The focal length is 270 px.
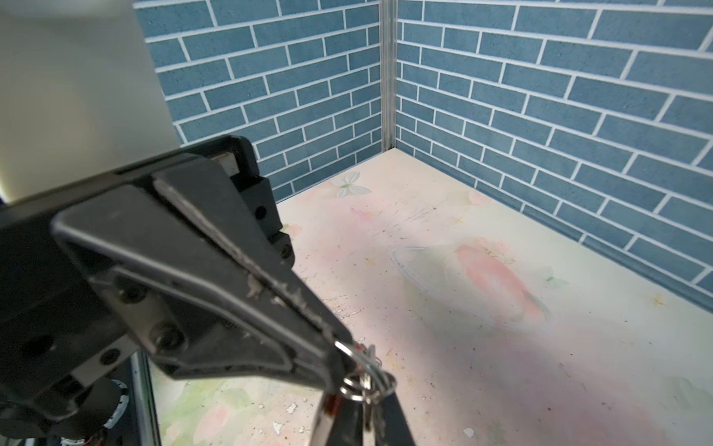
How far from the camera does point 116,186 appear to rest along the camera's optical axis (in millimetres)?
80

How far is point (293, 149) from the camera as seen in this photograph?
0.706 m

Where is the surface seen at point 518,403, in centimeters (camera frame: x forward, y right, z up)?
(33.3, 20.5, -21.5)

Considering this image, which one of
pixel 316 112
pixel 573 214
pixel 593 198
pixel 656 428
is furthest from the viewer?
pixel 316 112

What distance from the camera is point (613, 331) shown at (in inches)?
15.26

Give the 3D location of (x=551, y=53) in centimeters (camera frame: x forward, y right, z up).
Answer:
(45.5, 32.7, 26.6)

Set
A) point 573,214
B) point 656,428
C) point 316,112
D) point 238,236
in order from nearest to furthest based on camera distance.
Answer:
1. point 238,236
2. point 656,428
3. point 573,214
4. point 316,112

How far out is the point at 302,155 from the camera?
2.396 feet

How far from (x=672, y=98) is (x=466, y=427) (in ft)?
1.627

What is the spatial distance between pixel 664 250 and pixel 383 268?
0.467 metres

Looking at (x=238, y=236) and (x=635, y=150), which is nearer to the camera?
(x=238, y=236)

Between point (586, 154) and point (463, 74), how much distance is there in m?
0.285

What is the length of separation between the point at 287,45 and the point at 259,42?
60mm

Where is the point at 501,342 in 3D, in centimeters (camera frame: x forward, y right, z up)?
(39.0, 21.4, -16.4)

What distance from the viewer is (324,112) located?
0.710 metres

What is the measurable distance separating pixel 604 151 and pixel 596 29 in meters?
0.173

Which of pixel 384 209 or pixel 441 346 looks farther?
pixel 384 209

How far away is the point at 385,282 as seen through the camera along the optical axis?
483 mm

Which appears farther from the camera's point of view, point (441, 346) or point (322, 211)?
point (322, 211)

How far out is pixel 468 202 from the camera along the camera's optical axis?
2.052ft

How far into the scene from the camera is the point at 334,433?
2.59 inches

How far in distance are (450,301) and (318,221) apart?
0.320m

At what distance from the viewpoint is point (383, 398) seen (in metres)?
0.076
